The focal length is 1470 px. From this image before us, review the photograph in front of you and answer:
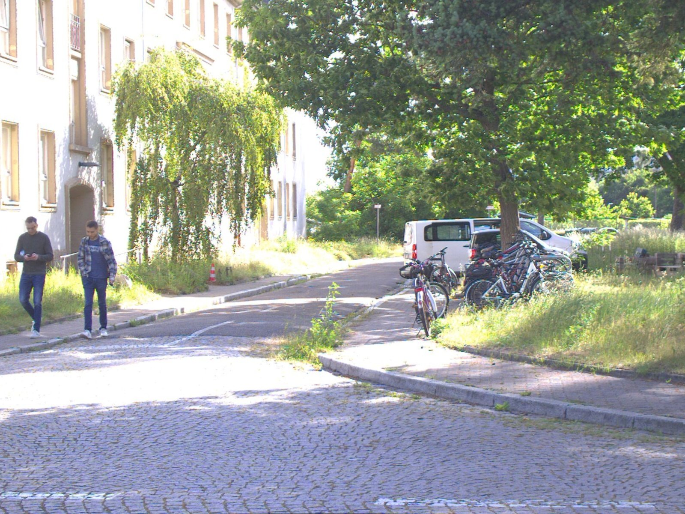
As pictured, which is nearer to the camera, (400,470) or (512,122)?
(400,470)

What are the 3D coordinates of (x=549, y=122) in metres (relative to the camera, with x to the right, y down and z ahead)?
(4.42, -2.85, 31.35)

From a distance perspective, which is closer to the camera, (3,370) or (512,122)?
(3,370)

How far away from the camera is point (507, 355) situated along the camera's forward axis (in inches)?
647

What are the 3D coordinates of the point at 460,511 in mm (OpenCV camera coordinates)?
(635, 1358, 7905)

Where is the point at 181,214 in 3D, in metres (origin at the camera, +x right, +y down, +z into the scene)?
(-4.66, -1.21, 42.49)

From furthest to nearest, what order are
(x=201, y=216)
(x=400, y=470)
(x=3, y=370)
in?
(x=201, y=216) > (x=3, y=370) > (x=400, y=470)

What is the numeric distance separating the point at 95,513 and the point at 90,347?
12.7m

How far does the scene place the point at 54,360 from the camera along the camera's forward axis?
59.4ft

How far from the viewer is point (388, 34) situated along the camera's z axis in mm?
31852

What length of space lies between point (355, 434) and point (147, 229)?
3277 centimetres

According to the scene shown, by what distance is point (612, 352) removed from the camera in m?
15.5

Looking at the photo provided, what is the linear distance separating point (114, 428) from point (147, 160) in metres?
36.6

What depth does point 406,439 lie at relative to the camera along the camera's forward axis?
1091 centimetres

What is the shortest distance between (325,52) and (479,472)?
75.0 feet

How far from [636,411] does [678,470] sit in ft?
8.97

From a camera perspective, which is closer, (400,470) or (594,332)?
(400,470)

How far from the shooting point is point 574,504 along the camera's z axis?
26.6 feet

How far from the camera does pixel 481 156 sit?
107 feet

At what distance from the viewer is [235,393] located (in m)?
14.1

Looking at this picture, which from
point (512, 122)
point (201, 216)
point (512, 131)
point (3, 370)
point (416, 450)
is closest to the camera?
point (416, 450)

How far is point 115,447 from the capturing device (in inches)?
413

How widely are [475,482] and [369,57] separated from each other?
76.3ft
